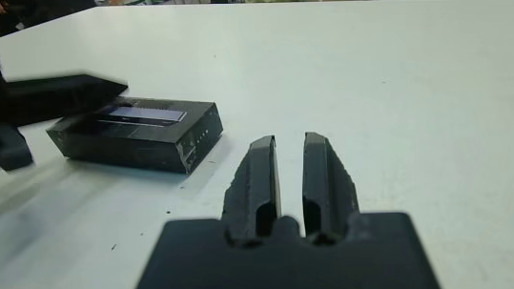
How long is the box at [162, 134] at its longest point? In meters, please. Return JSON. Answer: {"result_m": 0.120}
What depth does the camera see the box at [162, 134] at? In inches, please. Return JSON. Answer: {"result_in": 7.4}
